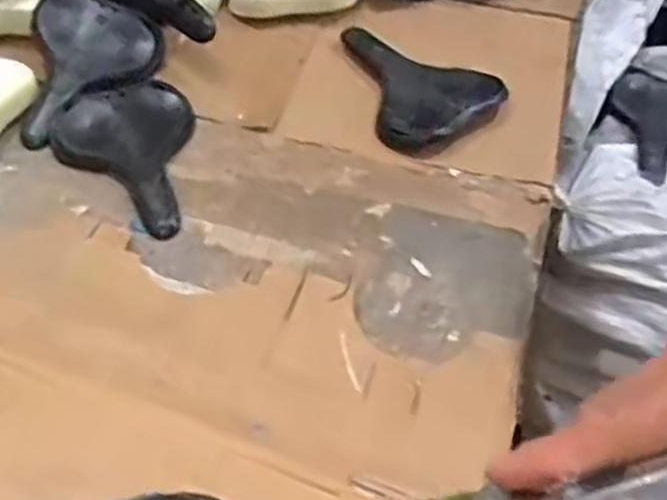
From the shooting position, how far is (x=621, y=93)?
1.41 metres

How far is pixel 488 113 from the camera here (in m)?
1.05

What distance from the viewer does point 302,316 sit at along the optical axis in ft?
2.69

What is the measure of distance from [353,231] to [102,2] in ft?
1.71

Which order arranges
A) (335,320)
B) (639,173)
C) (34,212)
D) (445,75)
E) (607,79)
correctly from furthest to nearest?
1. (607,79)
2. (639,173)
3. (445,75)
4. (34,212)
5. (335,320)

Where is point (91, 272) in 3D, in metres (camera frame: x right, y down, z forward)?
(-0.259, 0.025, 0.833)

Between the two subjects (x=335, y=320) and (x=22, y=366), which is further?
(x=335, y=320)

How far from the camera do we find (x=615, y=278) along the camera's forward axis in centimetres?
119.1

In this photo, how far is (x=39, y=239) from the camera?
2.857ft

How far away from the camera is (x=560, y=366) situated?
51.43 inches

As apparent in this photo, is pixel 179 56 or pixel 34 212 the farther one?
pixel 179 56

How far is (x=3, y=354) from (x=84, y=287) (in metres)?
0.11

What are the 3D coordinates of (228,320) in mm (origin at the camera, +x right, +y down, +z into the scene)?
(-108, 72, 810)

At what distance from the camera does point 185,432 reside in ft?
2.32

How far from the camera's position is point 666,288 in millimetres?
1174

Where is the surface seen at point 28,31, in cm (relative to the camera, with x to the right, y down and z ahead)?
(-44.7, -31.9, 110.8)

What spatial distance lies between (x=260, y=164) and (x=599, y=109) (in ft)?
2.31

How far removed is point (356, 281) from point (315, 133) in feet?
1.14

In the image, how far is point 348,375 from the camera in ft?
2.54

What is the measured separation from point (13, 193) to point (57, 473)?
386 mm

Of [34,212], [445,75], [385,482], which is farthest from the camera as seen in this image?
[445,75]

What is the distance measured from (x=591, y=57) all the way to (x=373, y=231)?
2.085 feet

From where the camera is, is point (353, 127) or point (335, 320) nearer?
point (335, 320)
